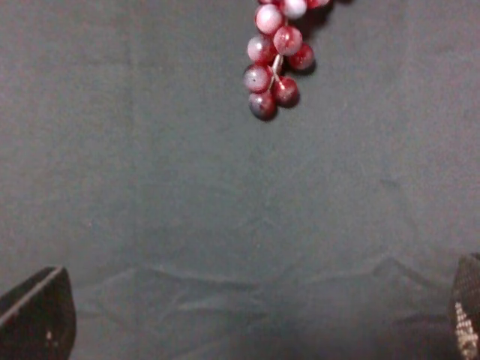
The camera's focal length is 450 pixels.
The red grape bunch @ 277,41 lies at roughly 30 cm from the camera.
